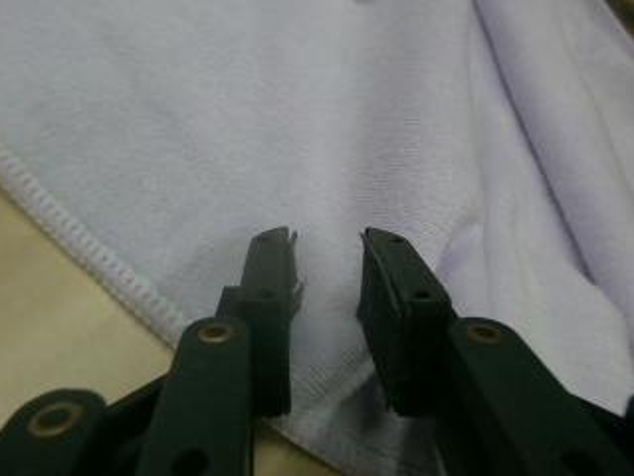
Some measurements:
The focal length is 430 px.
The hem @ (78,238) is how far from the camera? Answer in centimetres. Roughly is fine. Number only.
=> 10
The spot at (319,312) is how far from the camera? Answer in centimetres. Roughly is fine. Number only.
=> 11
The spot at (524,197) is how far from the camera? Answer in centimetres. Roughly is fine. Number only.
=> 18
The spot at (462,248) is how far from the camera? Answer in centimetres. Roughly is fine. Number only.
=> 14
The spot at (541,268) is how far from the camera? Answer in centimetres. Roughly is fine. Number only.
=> 16
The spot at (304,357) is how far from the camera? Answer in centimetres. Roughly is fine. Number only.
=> 10
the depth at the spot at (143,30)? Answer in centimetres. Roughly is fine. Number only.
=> 15
